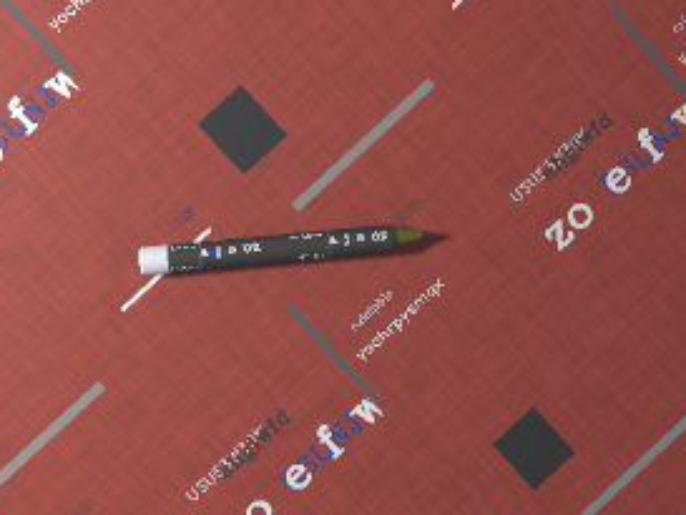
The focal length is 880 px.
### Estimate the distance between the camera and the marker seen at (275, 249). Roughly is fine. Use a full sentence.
The range from the camera to the marker seen at (275, 249) is 40 centimetres.

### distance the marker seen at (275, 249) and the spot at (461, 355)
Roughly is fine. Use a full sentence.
In the real scene, the marker seen at (275, 249) and the spot at (461, 355) are separated by 11 centimetres, point to point.

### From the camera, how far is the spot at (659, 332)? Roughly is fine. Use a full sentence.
The range from the camera to the spot at (659, 332) is 44 centimetres.

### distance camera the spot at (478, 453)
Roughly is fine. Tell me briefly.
The depth of the spot at (478, 453) is 44 centimetres.

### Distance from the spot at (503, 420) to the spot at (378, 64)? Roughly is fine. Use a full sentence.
As the crow flies, the spot at (378, 64) to the spot at (503, 420) is 18 centimetres.

